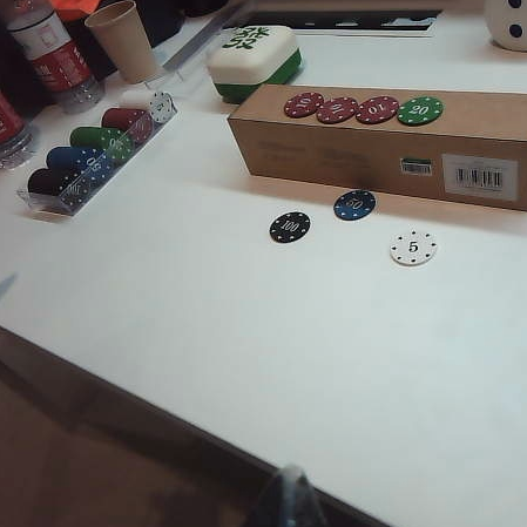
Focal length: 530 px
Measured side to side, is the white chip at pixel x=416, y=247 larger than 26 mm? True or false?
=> true
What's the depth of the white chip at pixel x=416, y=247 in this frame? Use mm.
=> 436 mm
